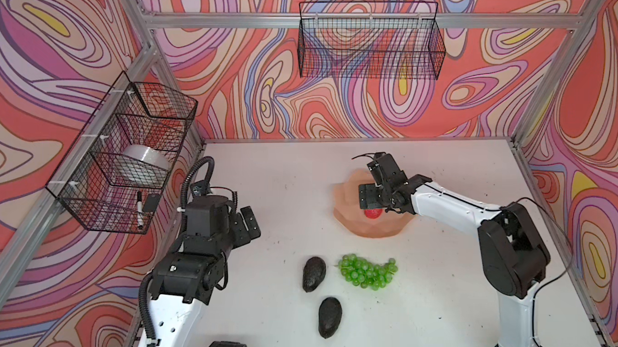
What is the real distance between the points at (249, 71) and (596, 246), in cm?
112.2
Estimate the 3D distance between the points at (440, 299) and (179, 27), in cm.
103.5
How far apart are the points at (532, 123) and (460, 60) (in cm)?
38.7
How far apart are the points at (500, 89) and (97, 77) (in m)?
1.155
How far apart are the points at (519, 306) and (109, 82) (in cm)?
96.9
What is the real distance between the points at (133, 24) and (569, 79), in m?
1.256
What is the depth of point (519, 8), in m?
0.933
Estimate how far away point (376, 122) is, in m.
1.237
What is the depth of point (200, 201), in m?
0.544
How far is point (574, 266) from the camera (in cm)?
98.0
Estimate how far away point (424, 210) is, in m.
0.682
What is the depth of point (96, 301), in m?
0.753
